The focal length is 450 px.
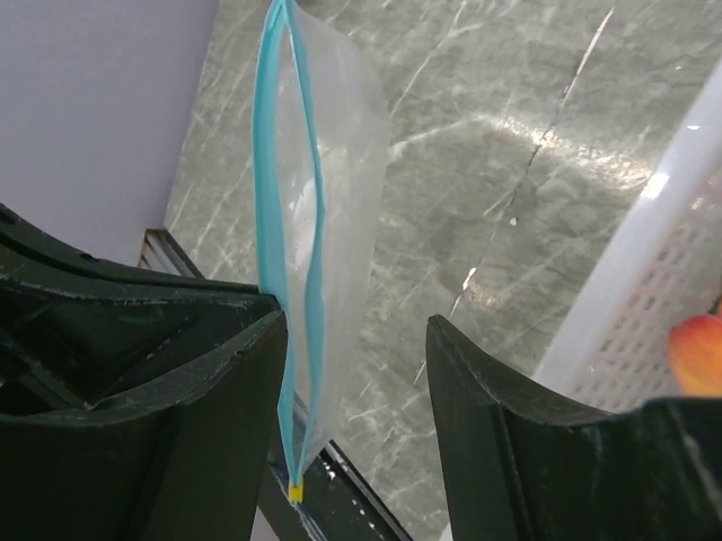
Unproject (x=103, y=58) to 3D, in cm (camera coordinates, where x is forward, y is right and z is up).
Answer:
(55.6, -33.8, 26.7)

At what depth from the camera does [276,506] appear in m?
0.462

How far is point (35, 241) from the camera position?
17.0cm

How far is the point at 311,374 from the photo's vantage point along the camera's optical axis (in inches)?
8.69

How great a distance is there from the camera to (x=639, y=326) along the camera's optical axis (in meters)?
0.184

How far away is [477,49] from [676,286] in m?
0.219

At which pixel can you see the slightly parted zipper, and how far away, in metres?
(271,225), 0.188 metres

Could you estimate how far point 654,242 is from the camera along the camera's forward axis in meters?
0.156

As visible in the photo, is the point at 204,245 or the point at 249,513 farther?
the point at 204,245

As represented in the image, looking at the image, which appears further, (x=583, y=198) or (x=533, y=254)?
(x=533, y=254)

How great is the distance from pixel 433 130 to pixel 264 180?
7.92 inches

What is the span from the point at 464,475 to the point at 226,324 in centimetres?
13.3

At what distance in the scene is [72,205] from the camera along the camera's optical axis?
2.027 feet

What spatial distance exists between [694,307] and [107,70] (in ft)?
2.189

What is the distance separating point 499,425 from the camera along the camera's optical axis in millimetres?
62

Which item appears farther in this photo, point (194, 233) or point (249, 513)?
point (194, 233)

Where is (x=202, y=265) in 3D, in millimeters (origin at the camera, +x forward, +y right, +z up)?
(595, -225, 4)

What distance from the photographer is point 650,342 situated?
19.8 cm
